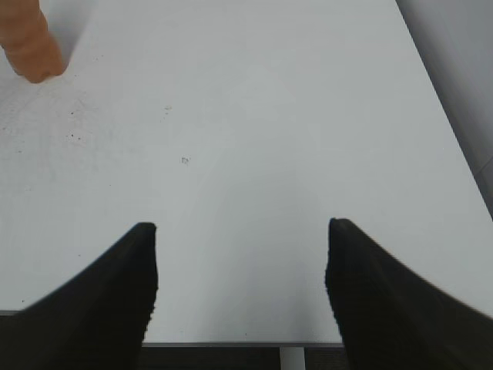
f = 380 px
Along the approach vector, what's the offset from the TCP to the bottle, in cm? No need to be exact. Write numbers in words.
thirty-five centimetres
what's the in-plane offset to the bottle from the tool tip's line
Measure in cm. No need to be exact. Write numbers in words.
twenty-three centimetres left / two centimetres up
